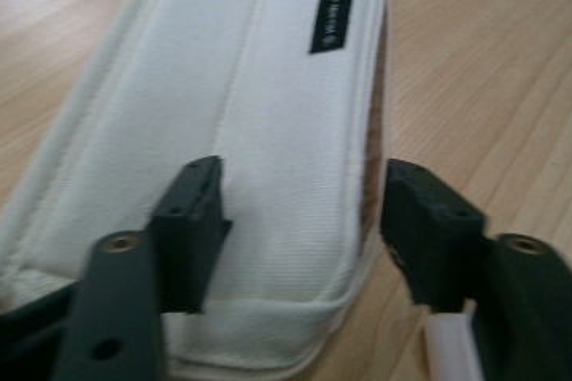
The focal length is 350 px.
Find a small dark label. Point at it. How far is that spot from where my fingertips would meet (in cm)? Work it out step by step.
Where the fingertips would meet: pixel (312, 196), depth: about 11.2 cm
Small dark label: pixel (331, 24), depth: about 15.5 cm
Ahead = object depth - fingertip depth = 15.5 - 11.2 = 4.3 cm
Right of the fingertips: about 1.3 cm
Down from the fingertips: about -7.7 cm
Distance = sqrt(ahead^2 + right^2 + down^2) = sqrt(4.3^2 + 1.3^2 + (-7.7)^2) = 8.9 cm
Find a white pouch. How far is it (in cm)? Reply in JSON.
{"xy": [205, 83], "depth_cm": 15.0}
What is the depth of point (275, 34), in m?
0.161
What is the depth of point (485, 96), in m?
0.166
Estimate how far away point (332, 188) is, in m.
0.106
